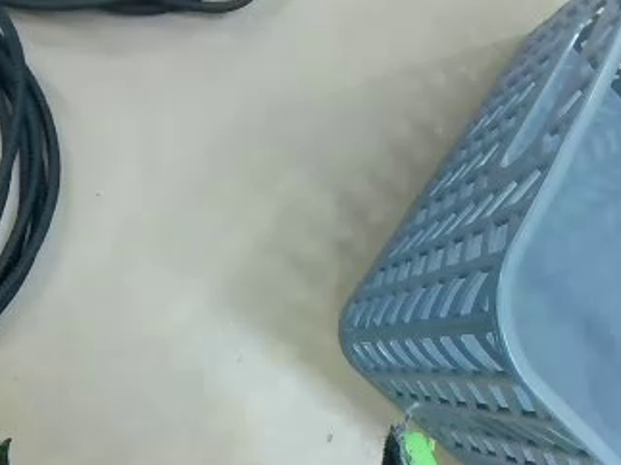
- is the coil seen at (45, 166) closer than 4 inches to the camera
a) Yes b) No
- b
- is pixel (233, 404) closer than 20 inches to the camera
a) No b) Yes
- b
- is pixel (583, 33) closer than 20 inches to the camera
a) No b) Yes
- b
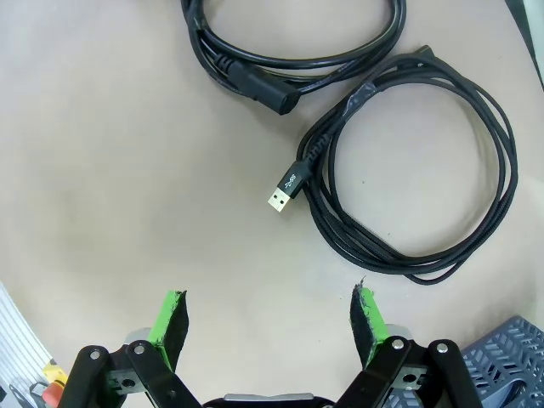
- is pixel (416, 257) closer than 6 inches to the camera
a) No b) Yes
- a
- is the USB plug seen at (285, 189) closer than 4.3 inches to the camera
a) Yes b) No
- b
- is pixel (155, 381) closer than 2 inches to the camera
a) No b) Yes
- a
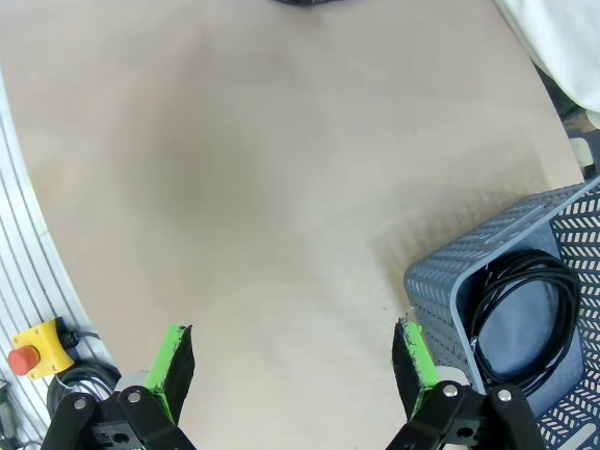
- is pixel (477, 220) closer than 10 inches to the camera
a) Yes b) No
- b
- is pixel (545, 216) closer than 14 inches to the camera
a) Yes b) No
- a
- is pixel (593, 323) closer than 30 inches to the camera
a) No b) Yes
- b
